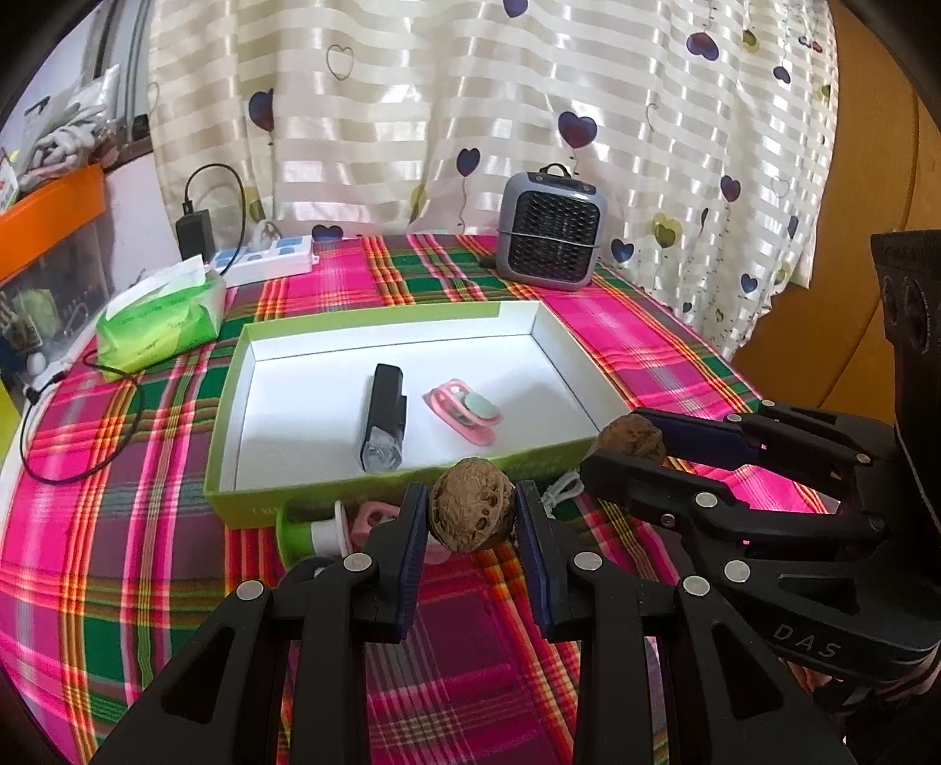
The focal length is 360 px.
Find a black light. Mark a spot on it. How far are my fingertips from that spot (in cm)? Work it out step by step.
Where the fingertips would meet: pixel (469, 493), depth ≈ 13.1 cm
Black light: pixel (384, 419), depth ≈ 19.3 cm
Forward = object depth − fingertip depth = 19.3 − 13.1 = 6.2 cm
Right of the fingertips ≈ -4.6 cm
Down from the fingertips ≈ -2.4 cm
Straight-line distance = √(forward² + right² + down²) = √(6.2² + (-4.6)² + (-2.4)²) = 8.1 cm
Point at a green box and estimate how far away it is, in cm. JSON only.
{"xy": [365, 492], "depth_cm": 15.9}
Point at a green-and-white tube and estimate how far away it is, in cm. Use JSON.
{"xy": [309, 536], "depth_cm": 13.9}
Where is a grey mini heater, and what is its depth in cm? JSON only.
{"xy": [551, 233], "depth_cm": 36.0}
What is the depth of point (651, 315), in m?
0.411
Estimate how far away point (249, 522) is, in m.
0.152
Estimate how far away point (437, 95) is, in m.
0.352
